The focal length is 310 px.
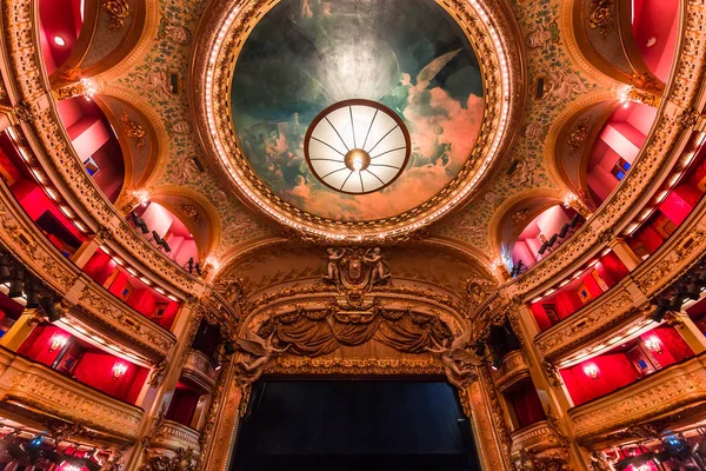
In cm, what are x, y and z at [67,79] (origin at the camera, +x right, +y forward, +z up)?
(-685, 741, 374)

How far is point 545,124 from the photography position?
389 inches

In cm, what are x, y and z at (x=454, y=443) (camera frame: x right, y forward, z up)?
(433, 1312, -884)

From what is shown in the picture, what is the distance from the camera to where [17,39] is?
5652 millimetres

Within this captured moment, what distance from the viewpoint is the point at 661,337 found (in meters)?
7.29

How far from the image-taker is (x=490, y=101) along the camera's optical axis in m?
9.71

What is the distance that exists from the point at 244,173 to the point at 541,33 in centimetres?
1015

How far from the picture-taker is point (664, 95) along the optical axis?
262 inches

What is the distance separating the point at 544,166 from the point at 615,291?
4.67m

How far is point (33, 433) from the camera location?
6.34 metres

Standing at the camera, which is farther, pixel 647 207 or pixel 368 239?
pixel 368 239

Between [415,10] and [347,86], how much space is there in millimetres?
2826

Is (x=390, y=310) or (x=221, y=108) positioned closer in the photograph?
(x=221, y=108)

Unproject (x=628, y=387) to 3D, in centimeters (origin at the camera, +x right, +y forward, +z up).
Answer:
(615, 687, -339)

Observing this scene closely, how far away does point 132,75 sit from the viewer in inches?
338

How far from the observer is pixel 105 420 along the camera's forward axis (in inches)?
285

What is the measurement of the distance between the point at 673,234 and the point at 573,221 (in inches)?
144

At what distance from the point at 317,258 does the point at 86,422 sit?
896 centimetres

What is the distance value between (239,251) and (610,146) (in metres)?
13.5

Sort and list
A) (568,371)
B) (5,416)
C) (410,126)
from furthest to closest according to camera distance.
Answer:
(410,126), (568,371), (5,416)

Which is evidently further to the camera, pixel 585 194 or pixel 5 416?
pixel 585 194

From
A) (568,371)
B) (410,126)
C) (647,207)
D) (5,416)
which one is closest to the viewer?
(5,416)

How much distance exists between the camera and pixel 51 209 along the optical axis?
7414 mm
